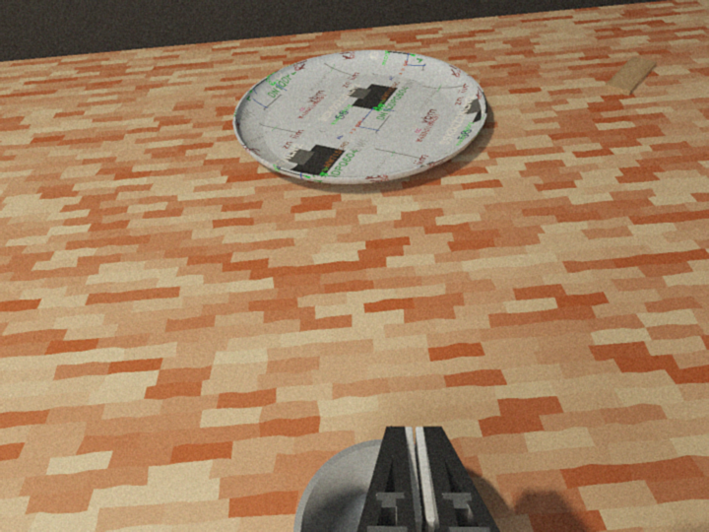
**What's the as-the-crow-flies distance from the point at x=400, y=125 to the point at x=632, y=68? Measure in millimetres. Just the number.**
221

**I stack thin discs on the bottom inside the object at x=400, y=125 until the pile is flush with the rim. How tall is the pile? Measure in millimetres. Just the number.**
14

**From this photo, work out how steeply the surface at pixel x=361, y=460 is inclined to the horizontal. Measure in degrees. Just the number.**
87

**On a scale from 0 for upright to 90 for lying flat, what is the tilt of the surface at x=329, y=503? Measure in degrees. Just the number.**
4

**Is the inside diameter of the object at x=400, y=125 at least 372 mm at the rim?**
no

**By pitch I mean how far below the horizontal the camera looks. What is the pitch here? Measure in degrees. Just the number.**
46

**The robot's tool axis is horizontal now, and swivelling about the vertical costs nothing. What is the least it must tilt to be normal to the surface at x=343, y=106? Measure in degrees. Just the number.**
90

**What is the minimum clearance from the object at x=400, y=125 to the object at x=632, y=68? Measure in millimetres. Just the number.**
111

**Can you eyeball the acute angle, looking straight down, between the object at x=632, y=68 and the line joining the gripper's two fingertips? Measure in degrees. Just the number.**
51

